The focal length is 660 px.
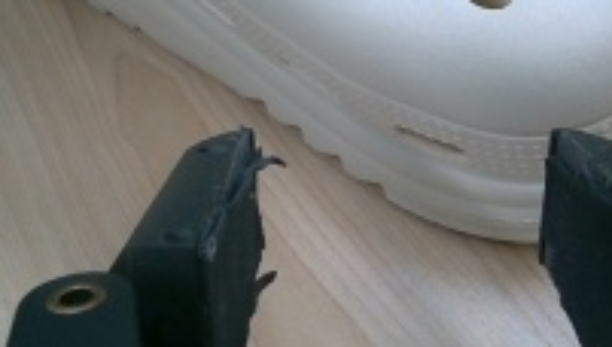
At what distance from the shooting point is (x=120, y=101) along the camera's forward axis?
217mm

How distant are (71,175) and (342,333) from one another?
0.099 metres

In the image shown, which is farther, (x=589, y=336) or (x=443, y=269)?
(x=443, y=269)

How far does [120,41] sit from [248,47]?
0.273ft

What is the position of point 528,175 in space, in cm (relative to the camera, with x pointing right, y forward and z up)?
(4.7, 13.7, 0.0)

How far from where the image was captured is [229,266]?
0.264 ft

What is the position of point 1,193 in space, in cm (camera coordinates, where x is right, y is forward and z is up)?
(-9.3, 21.0, -0.6)

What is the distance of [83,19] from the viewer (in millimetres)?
240

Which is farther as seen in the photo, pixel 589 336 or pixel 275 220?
pixel 275 220

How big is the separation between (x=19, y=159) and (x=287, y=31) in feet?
0.369

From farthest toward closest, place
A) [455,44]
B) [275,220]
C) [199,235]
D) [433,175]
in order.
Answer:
[275,220] > [433,175] > [455,44] > [199,235]

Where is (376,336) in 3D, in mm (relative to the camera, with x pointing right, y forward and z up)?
(17, 162, -40)

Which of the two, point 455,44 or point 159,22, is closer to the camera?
point 455,44

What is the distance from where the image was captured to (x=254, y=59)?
16.8cm

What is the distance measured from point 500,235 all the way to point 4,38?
0.620 feet

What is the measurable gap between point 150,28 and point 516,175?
127 millimetres

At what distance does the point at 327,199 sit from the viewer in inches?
7.20

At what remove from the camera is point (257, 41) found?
0.524 feet

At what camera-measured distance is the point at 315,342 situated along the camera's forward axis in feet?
0.540

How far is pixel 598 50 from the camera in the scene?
4.54 inches

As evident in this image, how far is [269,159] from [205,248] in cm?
11.9

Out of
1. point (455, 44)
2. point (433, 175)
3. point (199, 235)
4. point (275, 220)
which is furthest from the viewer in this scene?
point (275, 220)

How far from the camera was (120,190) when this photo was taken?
200 mm
